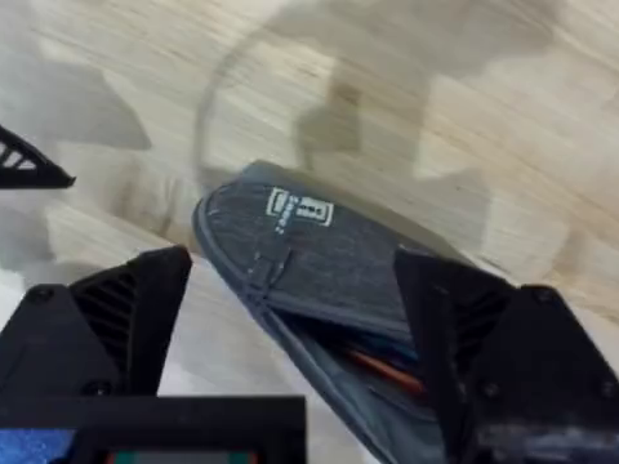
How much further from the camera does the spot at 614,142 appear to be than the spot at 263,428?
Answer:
Around 20.1 cm, I think.
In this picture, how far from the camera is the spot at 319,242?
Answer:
Estimated at 26.0 cm.
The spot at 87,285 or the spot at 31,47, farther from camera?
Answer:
The more distant is the spot at 31,47.
